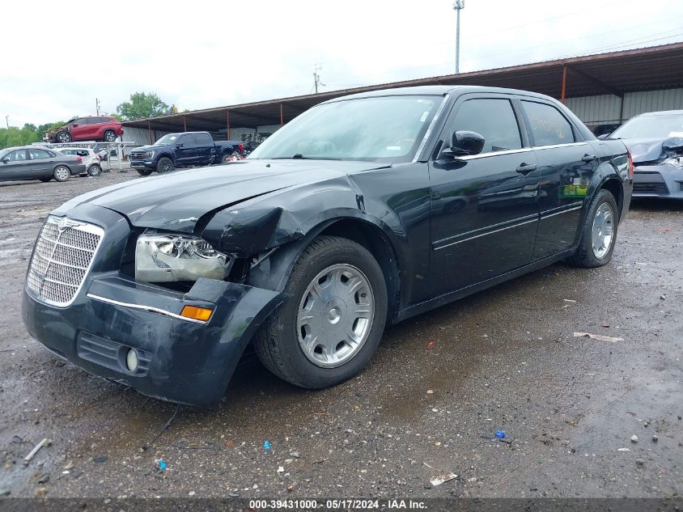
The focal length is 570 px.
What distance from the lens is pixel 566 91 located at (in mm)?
25899

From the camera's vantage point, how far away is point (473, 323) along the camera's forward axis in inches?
160

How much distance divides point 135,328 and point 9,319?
2.38 metres

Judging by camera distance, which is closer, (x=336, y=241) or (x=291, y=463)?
(x=291, y=463)

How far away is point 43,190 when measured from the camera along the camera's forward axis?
59.1 feet

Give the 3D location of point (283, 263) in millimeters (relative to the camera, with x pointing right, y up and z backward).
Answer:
(-269, -34, -2653)

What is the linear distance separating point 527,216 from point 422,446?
7.51ft

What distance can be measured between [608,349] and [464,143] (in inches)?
61.6

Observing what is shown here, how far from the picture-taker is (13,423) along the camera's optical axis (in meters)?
2.69

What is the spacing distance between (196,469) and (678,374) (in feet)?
8.61

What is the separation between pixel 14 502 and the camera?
2102 millimetres

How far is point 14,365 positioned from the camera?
338 centimetres

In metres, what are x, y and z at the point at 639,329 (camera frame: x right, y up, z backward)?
(2.04, -0.50, -3.90)

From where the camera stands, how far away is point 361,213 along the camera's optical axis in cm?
301

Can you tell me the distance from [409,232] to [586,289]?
2.35 metres

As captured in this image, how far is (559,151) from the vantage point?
466 cm

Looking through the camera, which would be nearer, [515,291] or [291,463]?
[291,463]

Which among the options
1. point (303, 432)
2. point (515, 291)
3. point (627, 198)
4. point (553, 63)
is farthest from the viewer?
point (553, 63)

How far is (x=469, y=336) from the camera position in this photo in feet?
12.5

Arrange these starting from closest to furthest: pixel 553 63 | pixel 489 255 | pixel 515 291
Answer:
pixel 489 255 < pixel 515 291 < pixel 553 63

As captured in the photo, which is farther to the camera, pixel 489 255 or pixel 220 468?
pixel 489 255

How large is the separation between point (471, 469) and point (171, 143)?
24026mm

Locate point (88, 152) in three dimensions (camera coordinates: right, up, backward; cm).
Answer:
(-1115, 457, -2520)
